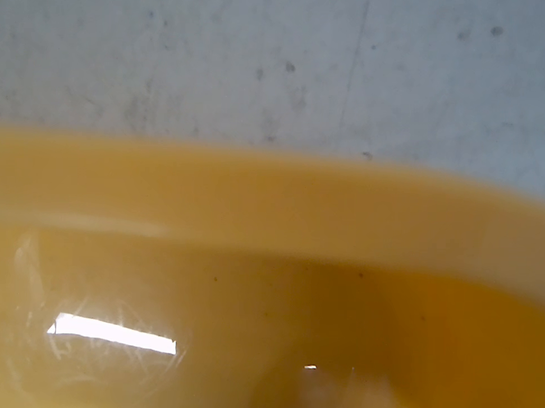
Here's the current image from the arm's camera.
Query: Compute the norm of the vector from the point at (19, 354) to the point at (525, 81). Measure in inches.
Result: 5.2 in
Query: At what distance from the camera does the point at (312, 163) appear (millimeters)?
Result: 88 mm
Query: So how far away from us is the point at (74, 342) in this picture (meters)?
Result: 0.089 m
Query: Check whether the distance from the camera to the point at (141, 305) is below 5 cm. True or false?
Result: false
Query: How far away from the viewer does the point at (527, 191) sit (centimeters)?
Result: 8.9 cm
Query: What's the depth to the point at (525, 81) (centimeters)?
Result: 8.5 cm
